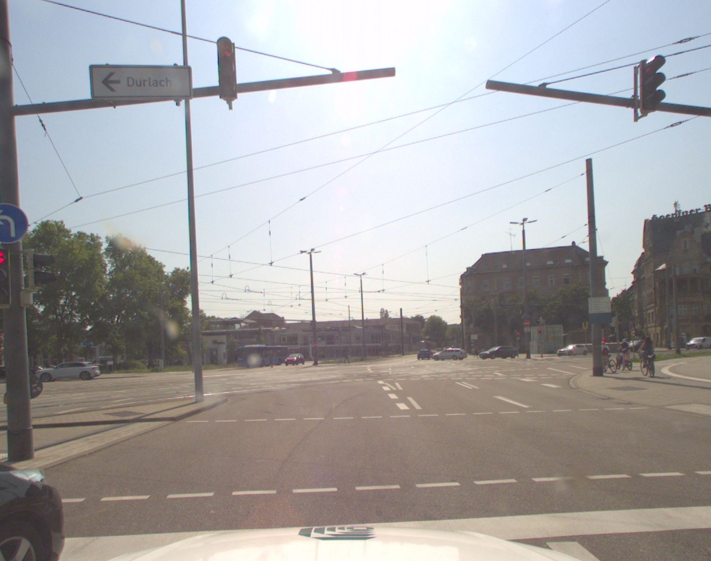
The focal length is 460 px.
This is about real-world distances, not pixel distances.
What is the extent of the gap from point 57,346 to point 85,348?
828cm

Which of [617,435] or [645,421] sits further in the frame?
[645,421]

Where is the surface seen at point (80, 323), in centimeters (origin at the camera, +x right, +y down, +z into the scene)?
(-3821, 579, 6166)

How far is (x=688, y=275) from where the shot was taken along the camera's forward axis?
81450 millimetres

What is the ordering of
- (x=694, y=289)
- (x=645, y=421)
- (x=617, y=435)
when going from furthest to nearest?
(x=694, y=289) > (x=645, y=421) > (x=617, y=435)

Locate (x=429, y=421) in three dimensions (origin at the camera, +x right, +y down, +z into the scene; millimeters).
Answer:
(1637, 3115, 10114)

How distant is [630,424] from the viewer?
925 cm

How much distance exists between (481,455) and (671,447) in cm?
297

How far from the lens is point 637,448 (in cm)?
695

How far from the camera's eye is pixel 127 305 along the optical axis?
60.7m

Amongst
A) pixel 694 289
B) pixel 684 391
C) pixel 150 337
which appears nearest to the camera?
pixel 684 391

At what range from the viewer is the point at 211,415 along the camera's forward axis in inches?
449

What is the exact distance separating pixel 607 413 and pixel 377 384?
10.8 metres

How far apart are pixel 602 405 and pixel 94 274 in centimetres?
5813

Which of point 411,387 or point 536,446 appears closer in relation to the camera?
point 536,446

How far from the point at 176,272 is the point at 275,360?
26827 millimetres

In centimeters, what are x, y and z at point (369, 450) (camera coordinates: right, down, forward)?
(21, 262, 696)

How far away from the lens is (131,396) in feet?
61.4

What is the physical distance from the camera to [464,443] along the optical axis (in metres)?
7.43

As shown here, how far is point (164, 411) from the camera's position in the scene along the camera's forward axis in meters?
11.4

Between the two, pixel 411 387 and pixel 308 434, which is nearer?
pixel 308 434

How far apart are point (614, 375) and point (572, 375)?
2.19 metres

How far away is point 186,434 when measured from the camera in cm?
865
